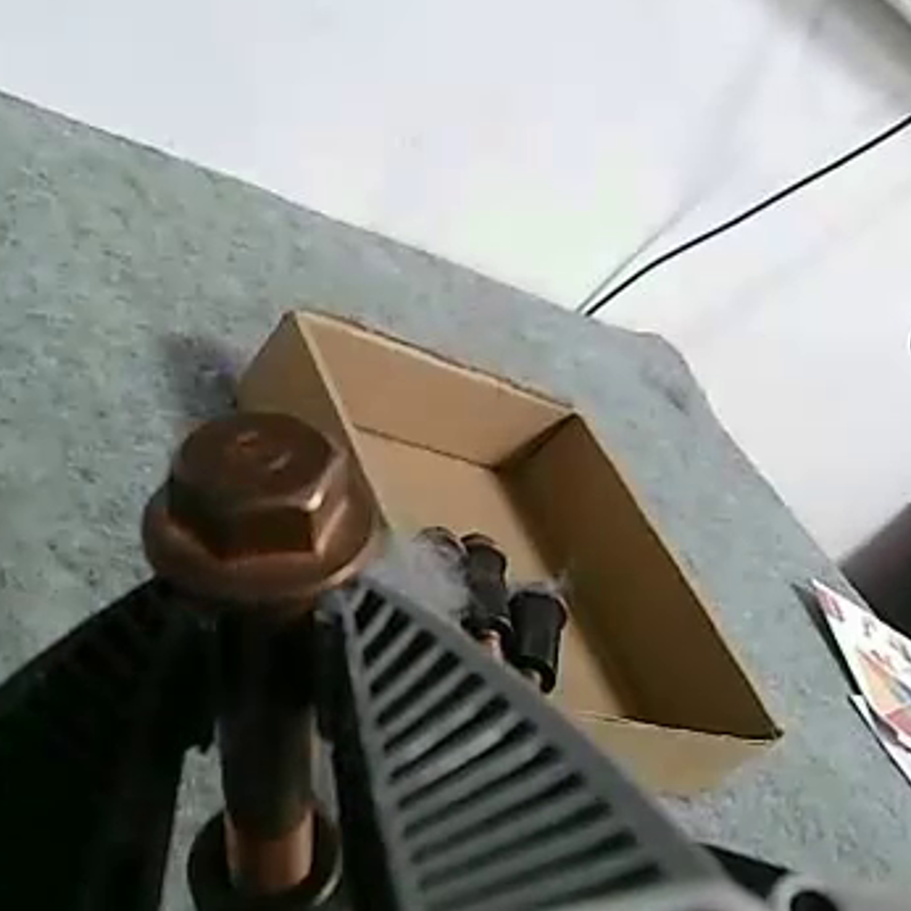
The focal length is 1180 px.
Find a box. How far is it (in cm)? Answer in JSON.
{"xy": [462, 448], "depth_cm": 47.6}
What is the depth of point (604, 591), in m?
0.451
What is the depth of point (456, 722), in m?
0.103
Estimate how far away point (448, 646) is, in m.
0.115
